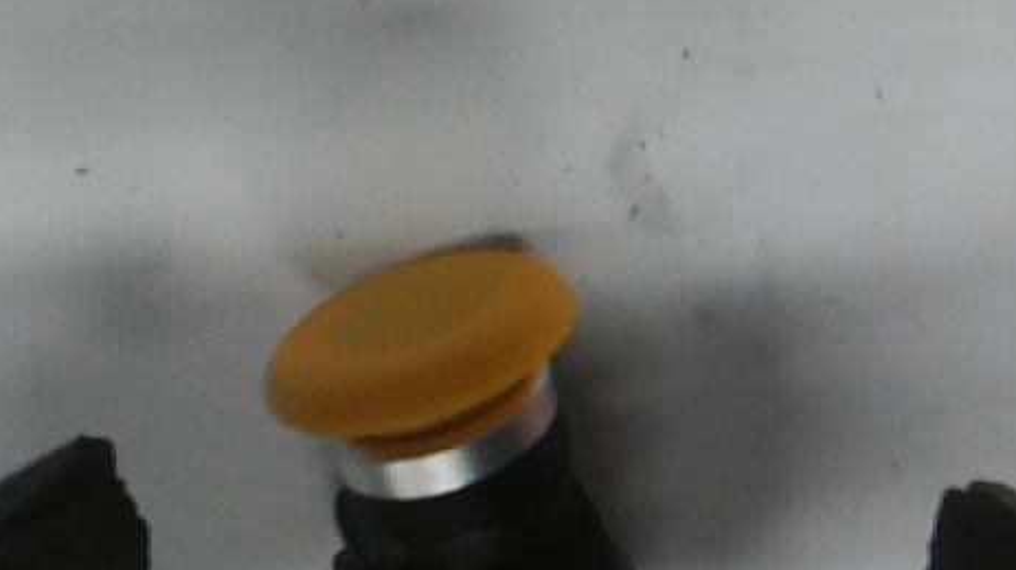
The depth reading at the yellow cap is 12.8 cm.
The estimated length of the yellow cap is 4.0 cm.
